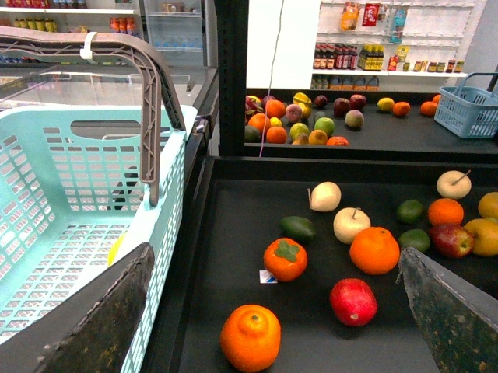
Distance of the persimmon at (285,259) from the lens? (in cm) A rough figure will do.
~60 cm
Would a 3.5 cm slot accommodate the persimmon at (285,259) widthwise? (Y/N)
N
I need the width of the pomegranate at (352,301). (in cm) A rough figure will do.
~7 cm
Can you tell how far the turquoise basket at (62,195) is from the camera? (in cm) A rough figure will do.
~51 cm
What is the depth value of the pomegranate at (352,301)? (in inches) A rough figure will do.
~20 in
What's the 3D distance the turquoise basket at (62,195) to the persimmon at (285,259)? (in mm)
~410 mm
